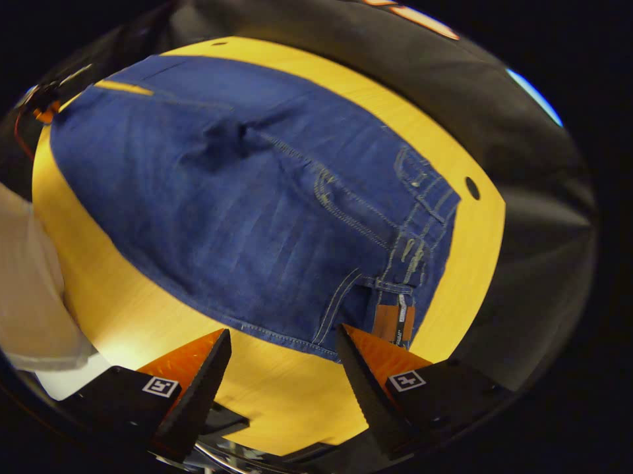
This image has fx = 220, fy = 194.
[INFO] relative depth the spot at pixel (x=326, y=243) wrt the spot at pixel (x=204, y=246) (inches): 1.1
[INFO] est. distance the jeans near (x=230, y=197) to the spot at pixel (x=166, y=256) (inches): 3.3
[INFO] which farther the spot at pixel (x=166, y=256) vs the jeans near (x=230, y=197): jeans near (x=230, y=197)
